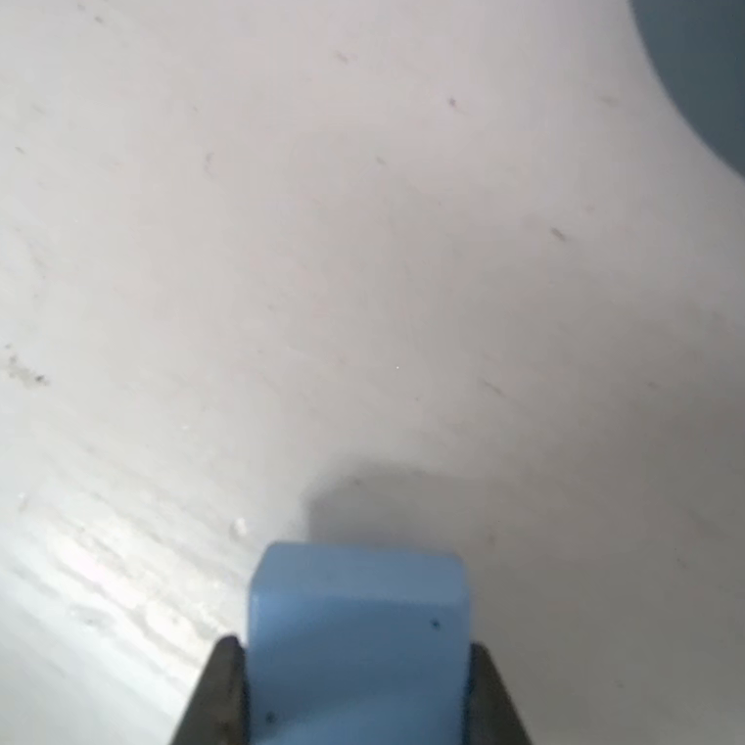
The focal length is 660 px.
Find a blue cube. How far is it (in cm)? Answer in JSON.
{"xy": [355, 615], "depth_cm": 8.1}
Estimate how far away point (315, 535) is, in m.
0.105
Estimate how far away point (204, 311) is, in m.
0.103
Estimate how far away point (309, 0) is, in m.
0.100
